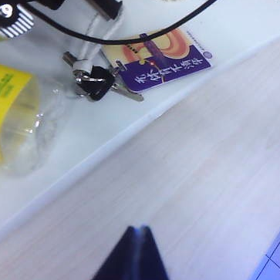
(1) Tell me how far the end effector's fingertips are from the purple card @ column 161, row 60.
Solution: Close to 27.2 centimeters.
